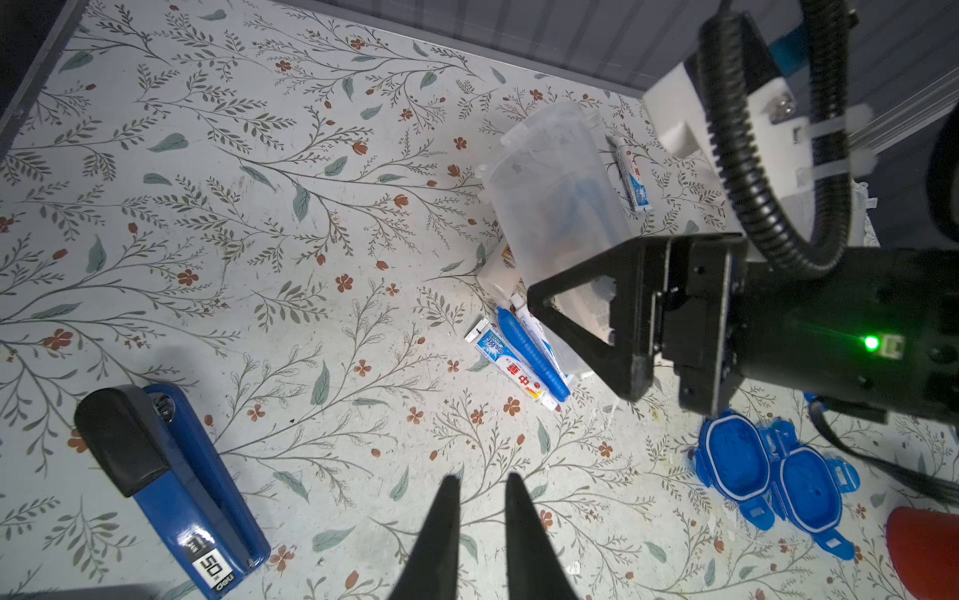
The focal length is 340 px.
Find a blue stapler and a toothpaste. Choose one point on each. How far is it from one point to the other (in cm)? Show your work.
Blue stapler: at (138, 426), depth: about 21.0 cm
Toothpaste: at (484, 336), depth: about 33.3 cm
Difference in the image plane: about 22.4 cm
Depth difference = 33.3 - 21.0 = 12.3 cm
Total distance = sqrt(difference in the image plane^2 + depth difference^2) = sqrt(22.4^2 + 12.3^2) = 25.6 cm
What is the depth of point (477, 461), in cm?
30.2
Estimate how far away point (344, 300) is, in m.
0.317
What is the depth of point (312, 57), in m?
0.391
